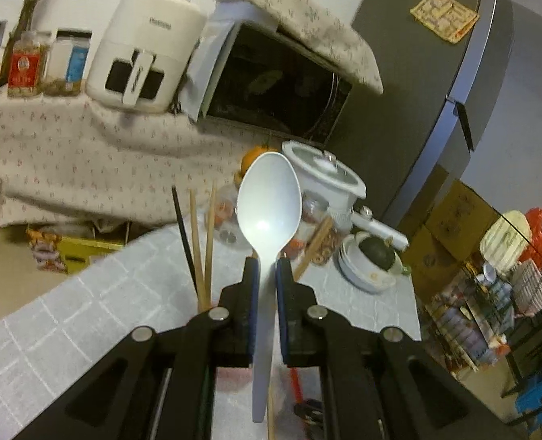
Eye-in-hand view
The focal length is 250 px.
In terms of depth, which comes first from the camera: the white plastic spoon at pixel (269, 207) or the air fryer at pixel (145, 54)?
white plastic spoon

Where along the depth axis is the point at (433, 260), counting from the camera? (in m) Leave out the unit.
1.059

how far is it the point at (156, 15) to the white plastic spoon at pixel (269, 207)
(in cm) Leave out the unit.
51.1

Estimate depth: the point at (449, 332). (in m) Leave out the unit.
0.516

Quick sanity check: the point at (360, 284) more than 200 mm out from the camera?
yes

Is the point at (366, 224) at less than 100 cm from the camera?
yes

